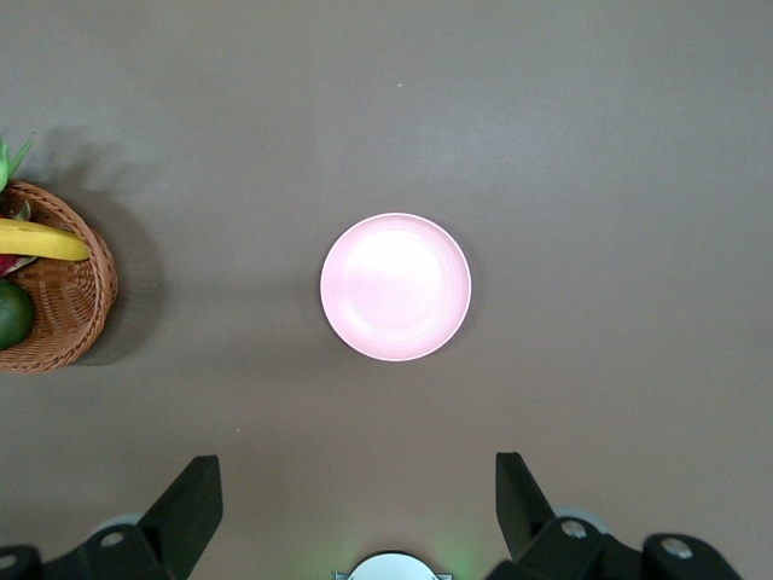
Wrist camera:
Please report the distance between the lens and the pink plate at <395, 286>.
~62.6 centimetres
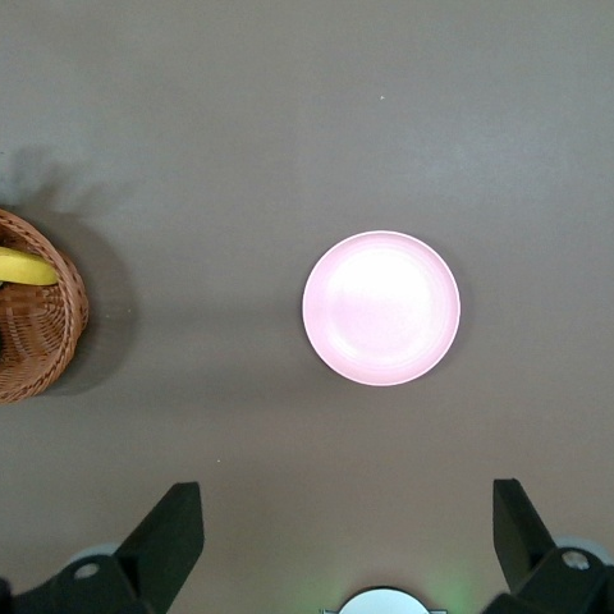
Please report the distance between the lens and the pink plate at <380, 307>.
~63.2 centimetres
